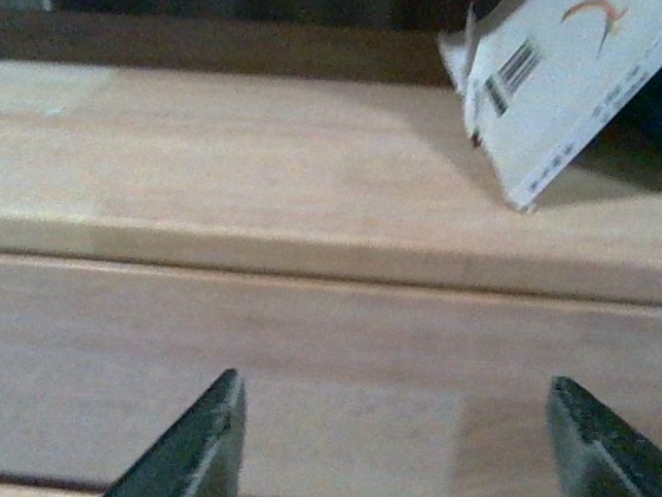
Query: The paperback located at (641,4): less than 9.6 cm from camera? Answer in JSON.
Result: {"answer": false}
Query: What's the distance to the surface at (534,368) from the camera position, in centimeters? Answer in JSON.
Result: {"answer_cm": 26}
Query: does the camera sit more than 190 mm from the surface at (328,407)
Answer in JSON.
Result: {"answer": true}
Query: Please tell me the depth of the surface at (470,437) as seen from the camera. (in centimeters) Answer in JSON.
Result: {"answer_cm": 28}
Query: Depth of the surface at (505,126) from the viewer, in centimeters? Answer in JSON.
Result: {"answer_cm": 29}
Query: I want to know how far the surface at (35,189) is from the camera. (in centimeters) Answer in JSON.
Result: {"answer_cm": 26}
